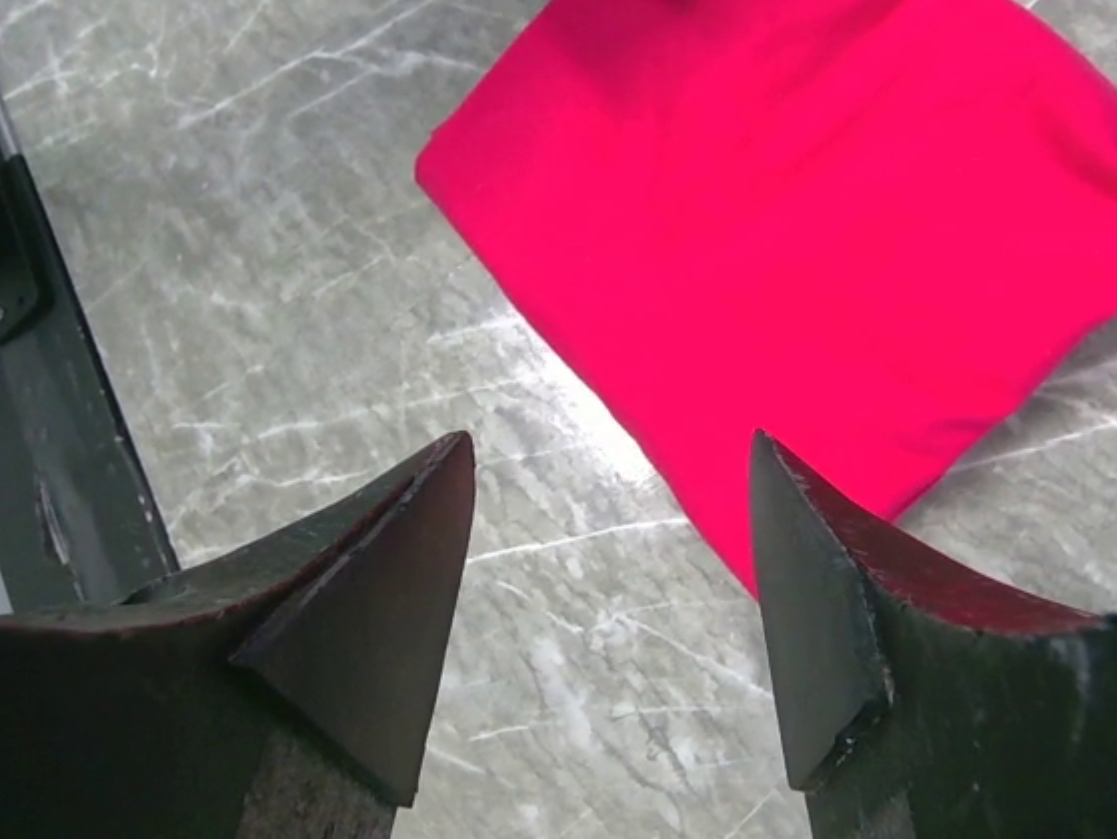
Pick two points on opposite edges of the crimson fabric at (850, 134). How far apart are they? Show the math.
Real size ≈ 21.6 cm
Edge pixels: (574, 368), (1009, 1)
Apparent size = √((1009 - 574)² + (368 - 1)²) = 569 px
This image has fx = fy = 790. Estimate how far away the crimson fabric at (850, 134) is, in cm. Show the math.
Depth = focal length · real size / apparent size = 790 · 21.6 / 569 = 30.0 cm
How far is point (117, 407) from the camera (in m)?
0.46
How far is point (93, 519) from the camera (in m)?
0.45
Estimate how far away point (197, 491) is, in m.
0.43
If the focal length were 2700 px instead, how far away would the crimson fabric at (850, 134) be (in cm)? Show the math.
Depth = focal length · real size / apparent size = 2700 · 21.6 / 569 = 102.5 cm
